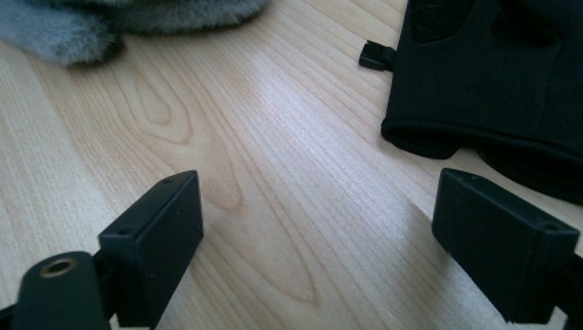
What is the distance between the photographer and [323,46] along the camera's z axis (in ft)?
0.478

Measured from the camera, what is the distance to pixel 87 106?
126 mm

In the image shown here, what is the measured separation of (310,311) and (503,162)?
89mm

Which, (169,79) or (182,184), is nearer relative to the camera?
(182,184)

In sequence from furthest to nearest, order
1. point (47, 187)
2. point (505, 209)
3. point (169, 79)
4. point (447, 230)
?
point (169, 79) → point (47, 187) → point (447, 230) → point (505, 209)

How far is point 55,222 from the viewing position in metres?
0.101

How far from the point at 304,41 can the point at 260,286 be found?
11.4 centimetres

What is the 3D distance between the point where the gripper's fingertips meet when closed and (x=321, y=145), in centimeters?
1.8

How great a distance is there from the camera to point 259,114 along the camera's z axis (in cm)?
12.5

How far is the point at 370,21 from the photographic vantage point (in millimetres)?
155

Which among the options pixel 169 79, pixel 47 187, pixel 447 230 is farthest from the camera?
pixel 169 79

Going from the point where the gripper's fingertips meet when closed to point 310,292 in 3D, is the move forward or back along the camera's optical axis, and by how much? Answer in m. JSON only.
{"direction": "back", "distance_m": 0.020}

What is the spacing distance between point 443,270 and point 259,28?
134mm

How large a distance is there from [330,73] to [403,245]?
81 mm

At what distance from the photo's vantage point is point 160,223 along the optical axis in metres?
0.062

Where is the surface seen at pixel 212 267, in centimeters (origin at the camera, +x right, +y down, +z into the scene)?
(-2.5, 3.2, 9.5)

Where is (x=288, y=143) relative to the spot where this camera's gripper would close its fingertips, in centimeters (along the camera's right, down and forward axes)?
(-1.0, -1.7, 0.6)

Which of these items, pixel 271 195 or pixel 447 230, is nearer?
pixel 447 230

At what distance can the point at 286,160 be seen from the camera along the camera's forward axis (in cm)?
11.5

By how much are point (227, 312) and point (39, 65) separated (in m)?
0.141

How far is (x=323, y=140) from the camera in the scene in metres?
0.119

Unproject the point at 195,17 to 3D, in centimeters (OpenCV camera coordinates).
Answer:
(-4.4, -7.0, 14.0)

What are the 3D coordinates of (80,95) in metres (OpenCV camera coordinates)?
(-0.091, -0.031, 0.128)

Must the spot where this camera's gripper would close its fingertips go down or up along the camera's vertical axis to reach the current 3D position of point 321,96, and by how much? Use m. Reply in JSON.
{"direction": "up", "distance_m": 0.038}

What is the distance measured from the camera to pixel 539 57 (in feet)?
0.376

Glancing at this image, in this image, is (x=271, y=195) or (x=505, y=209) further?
(x=271, y=195)

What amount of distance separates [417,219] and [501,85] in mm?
59
